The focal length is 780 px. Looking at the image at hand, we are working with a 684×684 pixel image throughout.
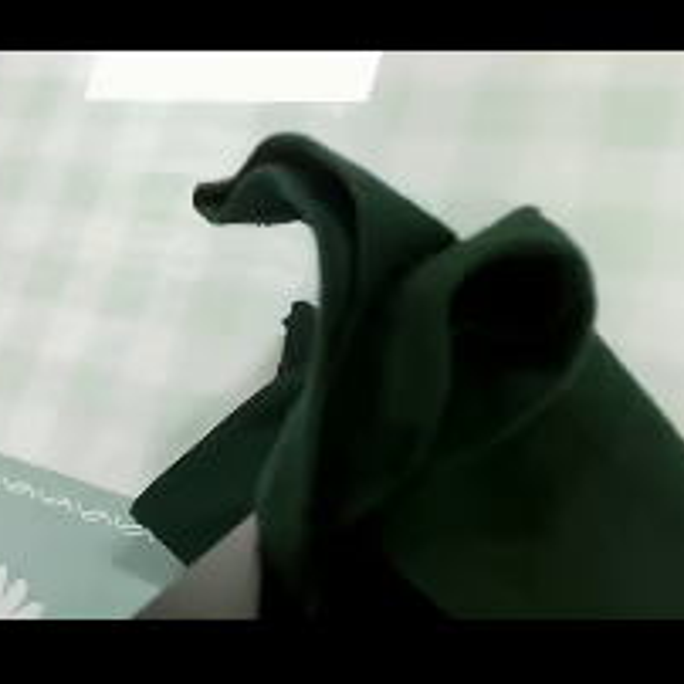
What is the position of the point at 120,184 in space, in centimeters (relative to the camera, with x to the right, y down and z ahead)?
(-16.9, -12.0, 58.5)

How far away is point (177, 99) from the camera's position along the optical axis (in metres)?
0.592

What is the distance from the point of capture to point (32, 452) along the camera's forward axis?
536mm

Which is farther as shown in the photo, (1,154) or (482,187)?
(1,154)

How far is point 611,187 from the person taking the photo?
0.439 metres

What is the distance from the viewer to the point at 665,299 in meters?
0.412

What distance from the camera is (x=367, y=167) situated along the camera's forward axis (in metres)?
0.502

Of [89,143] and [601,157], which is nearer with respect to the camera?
[601,157]

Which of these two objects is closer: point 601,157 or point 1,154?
point 601,157

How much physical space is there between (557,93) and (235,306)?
23.1 cm

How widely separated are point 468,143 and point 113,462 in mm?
304

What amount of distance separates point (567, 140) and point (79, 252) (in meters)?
0.350

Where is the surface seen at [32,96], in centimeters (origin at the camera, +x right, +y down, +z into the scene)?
(-26.3, -20.9, 65.3)

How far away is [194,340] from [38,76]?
0.313 m

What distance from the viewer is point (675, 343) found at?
1.322ft

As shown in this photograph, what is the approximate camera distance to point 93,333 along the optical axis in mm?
548

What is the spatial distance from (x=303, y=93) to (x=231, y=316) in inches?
6.58

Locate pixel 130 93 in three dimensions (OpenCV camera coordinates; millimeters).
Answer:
(-167, -197, 612)

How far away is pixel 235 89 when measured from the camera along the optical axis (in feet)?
1.883

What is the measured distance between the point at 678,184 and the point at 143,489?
358mm

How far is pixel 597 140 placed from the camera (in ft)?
1.477
